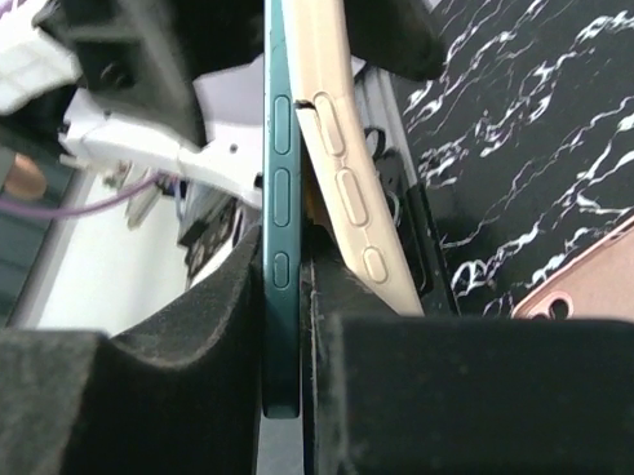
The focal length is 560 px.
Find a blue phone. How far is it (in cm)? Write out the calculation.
Position in the image: (280, 213)
Edge pixels: (282, 12), (282, 417)
Span in pixels = 417 - 12 = 405 px
Physical span ≈ 7.8 cm
Distance from the camera = focal length × physical span / span in pixels = 560 × 7.8 / 405 = 10.8 cm
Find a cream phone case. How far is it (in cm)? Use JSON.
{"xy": [319, 56], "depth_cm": 10.6}
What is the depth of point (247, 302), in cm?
9.9
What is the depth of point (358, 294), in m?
0.094
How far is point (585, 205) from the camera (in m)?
0.385
